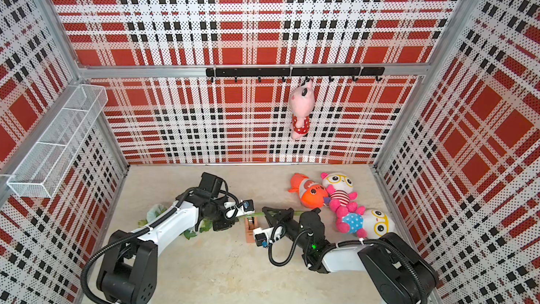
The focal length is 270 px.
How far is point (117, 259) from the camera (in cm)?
49.0
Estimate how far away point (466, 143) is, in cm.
79.4
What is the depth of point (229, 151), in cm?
126.0
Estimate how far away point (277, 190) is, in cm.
113.7
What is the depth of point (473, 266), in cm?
77.7
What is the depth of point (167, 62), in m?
0.91
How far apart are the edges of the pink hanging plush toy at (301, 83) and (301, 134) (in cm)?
18.0
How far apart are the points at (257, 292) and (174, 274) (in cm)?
29.2
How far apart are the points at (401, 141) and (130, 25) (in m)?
1.09
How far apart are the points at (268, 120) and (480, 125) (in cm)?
67.6
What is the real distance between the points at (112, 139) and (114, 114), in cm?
11.4
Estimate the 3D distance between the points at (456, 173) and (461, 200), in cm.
8.5
